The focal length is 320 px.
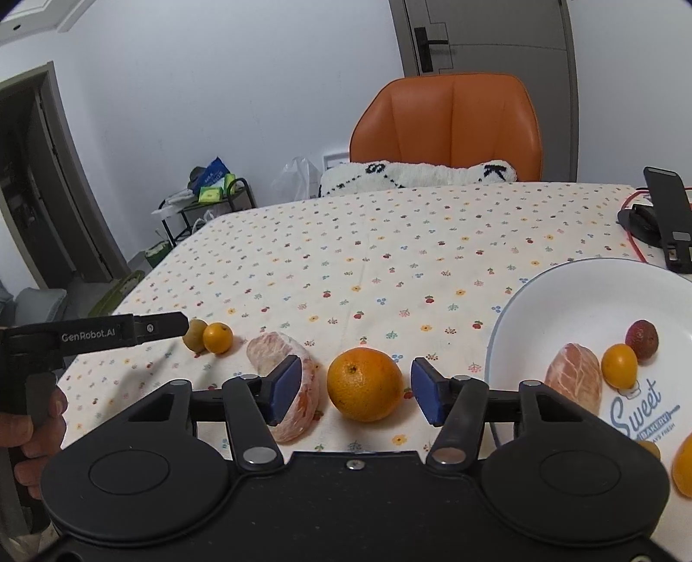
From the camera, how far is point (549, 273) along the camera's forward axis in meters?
0.18

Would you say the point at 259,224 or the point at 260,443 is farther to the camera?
the point at 259,224

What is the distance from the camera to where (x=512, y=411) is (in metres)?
0.08

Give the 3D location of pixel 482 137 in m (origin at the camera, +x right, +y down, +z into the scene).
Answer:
(0.277, -0.327, 0.616)

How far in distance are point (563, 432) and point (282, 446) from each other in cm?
15.5

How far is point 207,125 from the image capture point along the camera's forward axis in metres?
1.60

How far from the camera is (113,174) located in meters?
1.90

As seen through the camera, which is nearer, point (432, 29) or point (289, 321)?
point (289, 321)

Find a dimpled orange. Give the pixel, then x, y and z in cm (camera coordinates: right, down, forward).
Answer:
(364, 385), at (0.4, 5.0, 15.8)

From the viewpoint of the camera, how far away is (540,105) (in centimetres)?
121.3

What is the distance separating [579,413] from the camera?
0.211 feet

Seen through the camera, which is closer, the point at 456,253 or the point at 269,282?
the point at 456,253

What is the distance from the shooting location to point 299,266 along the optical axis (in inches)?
12.92

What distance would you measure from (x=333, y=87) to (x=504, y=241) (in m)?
1.49

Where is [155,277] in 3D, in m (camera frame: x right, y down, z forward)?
(-0.278, -0.012, 0.389)

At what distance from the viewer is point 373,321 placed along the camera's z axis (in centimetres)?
23.9

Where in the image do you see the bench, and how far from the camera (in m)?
(389, 268), 0.292 m

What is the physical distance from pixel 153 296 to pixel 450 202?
1.281 ft

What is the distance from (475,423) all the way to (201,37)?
2.07 m
